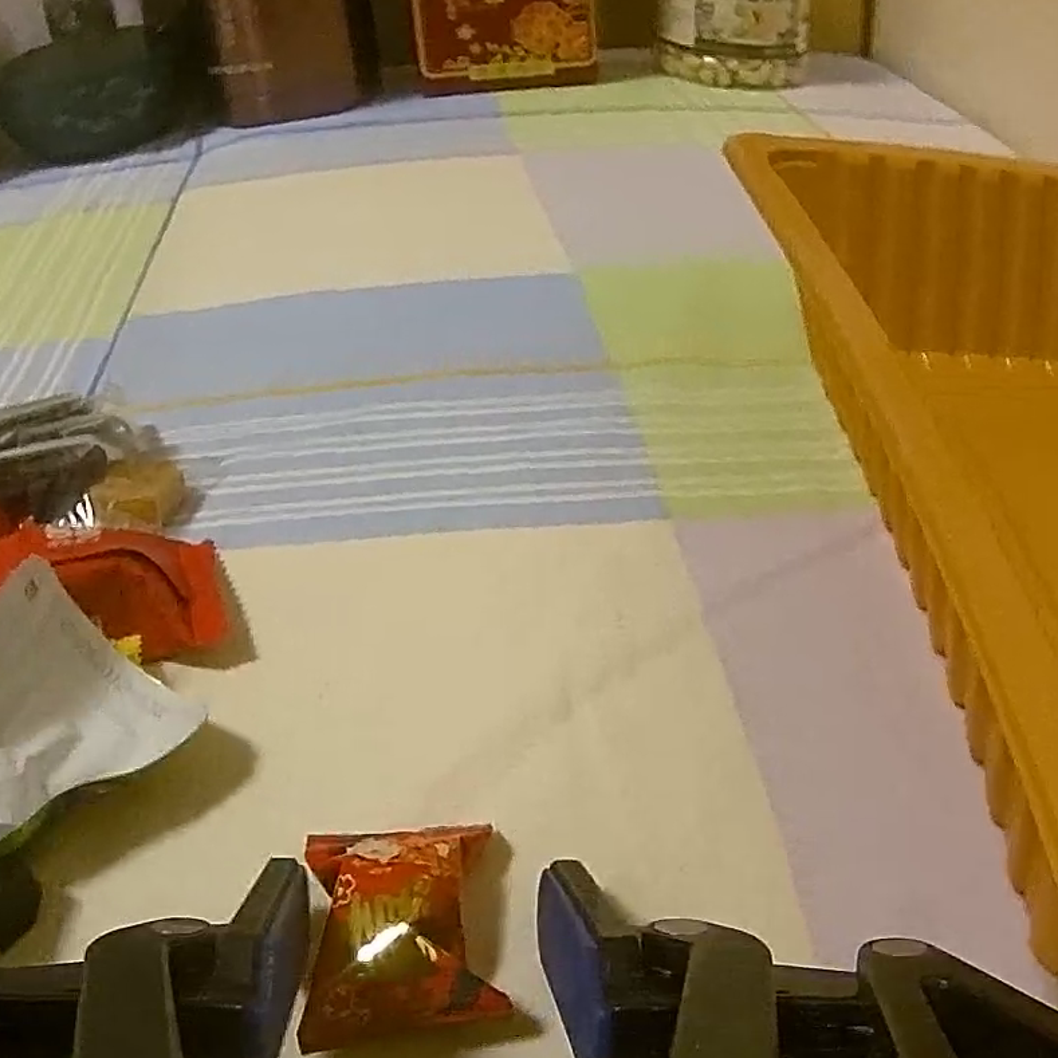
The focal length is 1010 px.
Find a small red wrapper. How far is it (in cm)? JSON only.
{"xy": [389, 971], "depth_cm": 14.2}
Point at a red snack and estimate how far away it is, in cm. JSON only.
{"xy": [142, 583], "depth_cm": 21.8}
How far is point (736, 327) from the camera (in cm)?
31.1
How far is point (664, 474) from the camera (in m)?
0.257
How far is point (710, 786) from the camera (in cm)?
18.7
